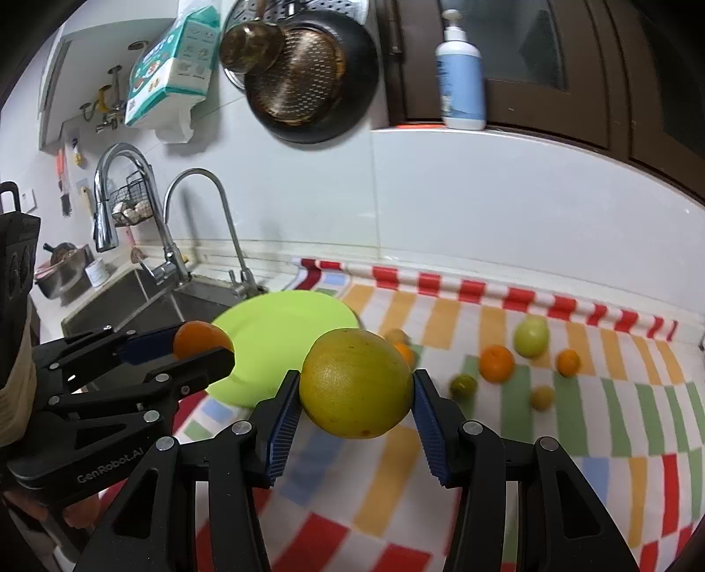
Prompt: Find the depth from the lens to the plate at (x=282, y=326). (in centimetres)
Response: Its depth is about 37.3 cm.

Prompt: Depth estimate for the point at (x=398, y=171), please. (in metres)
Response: Approximately 0.345 m.

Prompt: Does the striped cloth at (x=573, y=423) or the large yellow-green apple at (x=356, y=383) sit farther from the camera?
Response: The striped cloth.

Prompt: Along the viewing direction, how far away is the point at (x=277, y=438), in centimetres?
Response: Its depth is about 7.1 cm.

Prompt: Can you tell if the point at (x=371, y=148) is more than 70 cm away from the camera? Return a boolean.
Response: False

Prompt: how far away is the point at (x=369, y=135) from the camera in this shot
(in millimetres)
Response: 328 mm from the camera.

